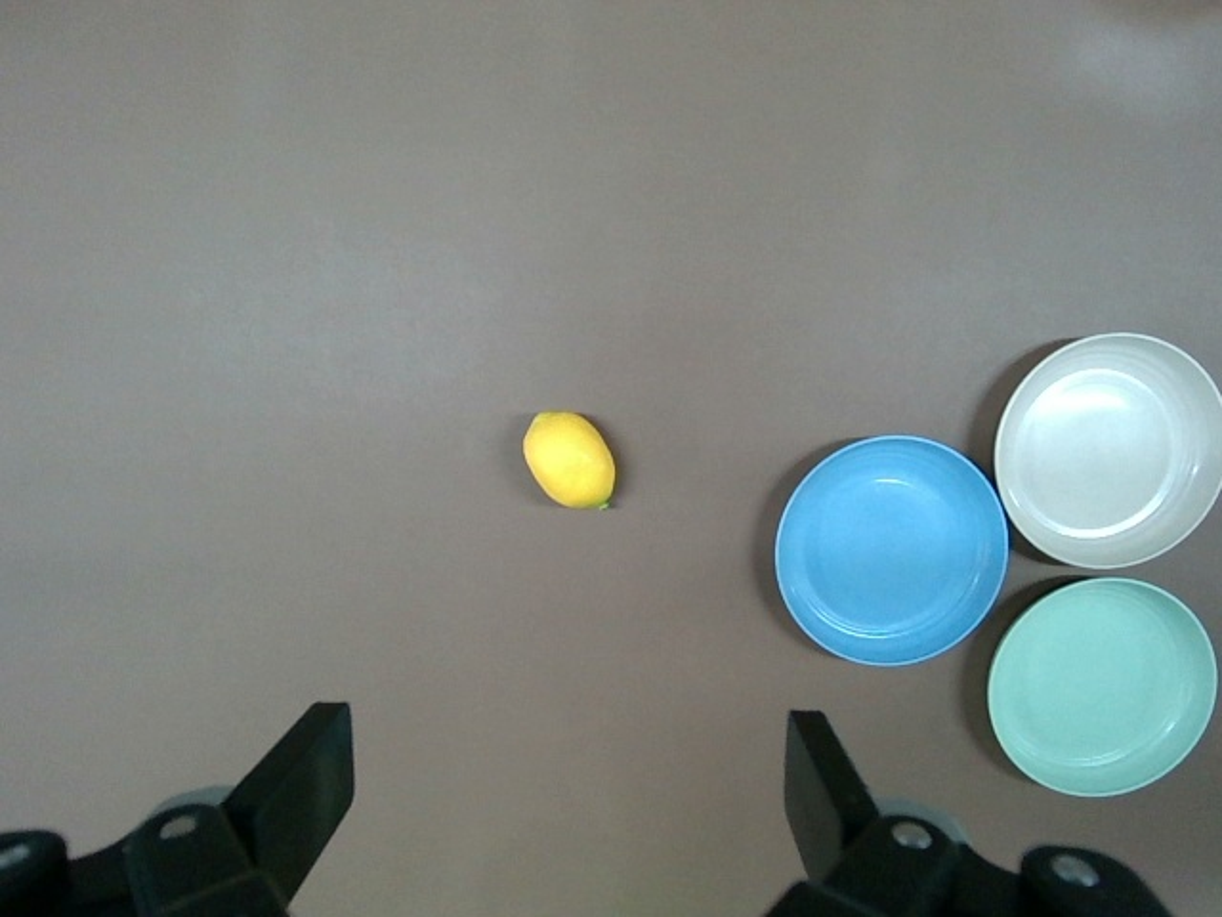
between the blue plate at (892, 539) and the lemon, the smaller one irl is the lemon.
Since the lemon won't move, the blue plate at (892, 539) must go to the left in the image to meet it.
